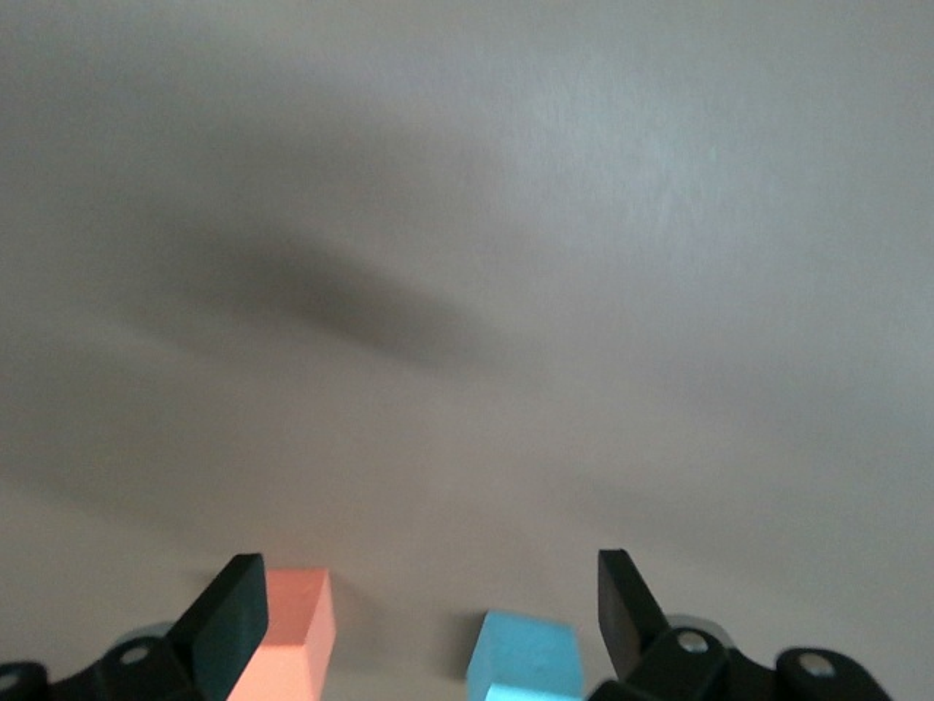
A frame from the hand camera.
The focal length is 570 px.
You point straight at the light-blue cube after moving 4.8 cm right and 15.1 cm down.
The end effector reaches the pink block with its fingertips after moving 9.1 cm left, 13.5 cm down and 13.6 cm forward.
Projected onto the approach axis, the distance from the fingertips to the light-blue cube comes to 17.0 cm.
